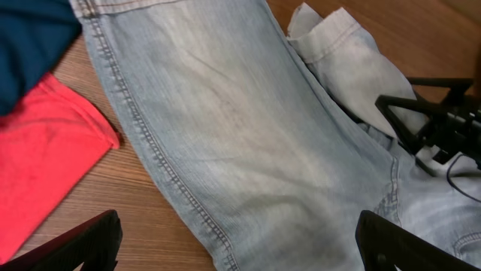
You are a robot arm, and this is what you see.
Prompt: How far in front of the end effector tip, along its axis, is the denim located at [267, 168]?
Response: 16.6 centimetres

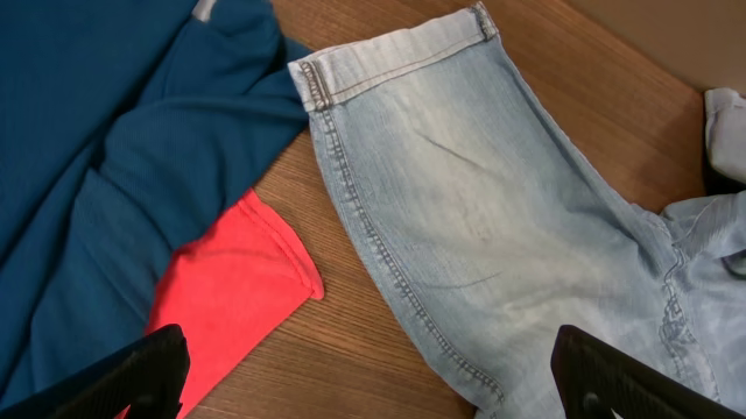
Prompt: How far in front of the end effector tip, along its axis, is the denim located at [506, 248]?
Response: 19.9 centimetres

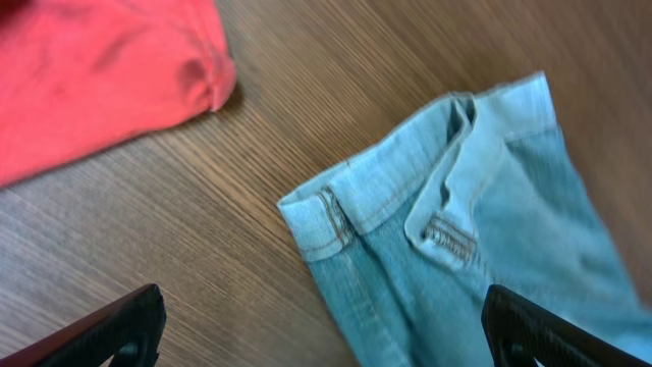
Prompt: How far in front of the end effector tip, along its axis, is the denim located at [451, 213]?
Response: 8.3 centimetres

